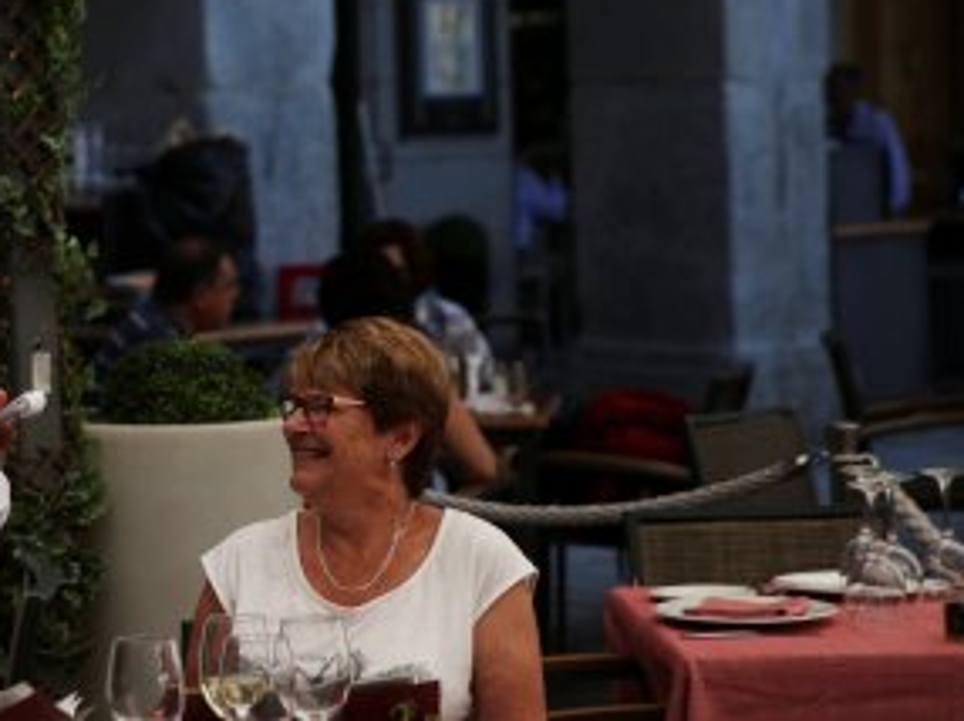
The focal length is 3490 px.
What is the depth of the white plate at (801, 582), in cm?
672.7
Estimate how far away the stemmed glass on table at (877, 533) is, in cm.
654.7
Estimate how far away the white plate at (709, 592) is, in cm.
667.6
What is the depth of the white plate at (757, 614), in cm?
626.6
